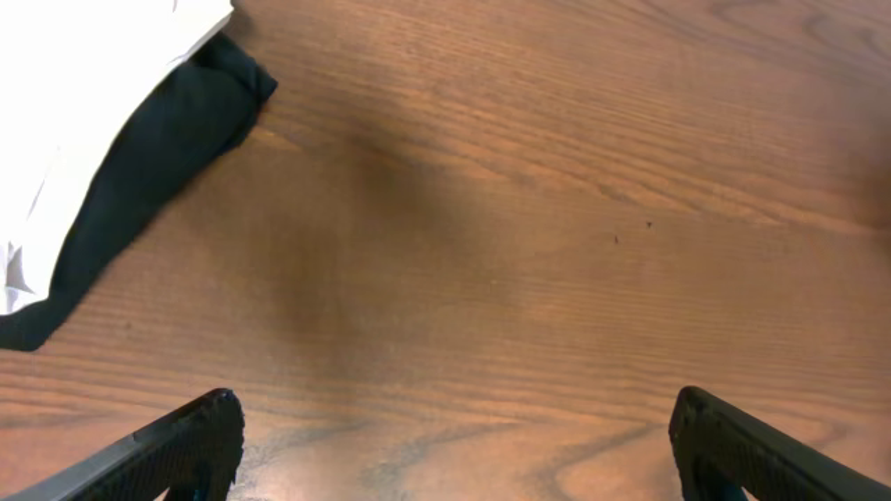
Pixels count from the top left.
<question>For the TCP to reach the white garment at (91, 50), what translation is needed in the TCP frame in meters? Number only. Use signs: + is right and down and forward.</question>
<answer>[-0.180, -0.064, +0.175]</answer>
